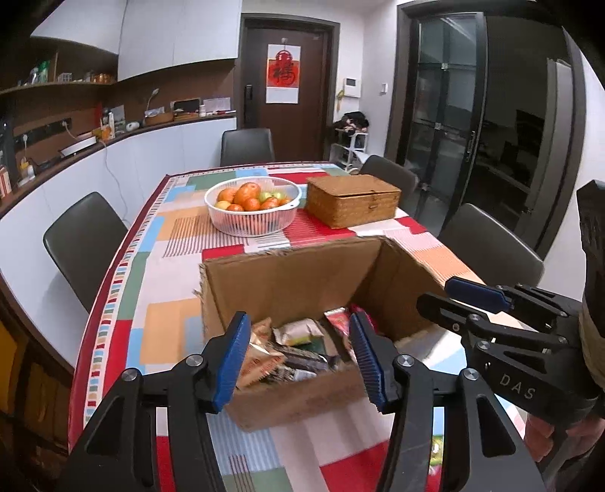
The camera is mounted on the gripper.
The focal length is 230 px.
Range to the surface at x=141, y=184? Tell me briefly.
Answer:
Its depth is about 1.59 m.
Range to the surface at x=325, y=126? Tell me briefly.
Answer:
Its depth is about 2.12 m.
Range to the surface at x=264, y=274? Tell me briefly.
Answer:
Its depth is about 0.26 m.
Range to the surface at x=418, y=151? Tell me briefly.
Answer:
Its depth is about 1.56 m.
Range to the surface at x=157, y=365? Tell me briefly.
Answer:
Its depth is about 0.27 m.
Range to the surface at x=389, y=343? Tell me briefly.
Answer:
Its depth is about 0.08 m.
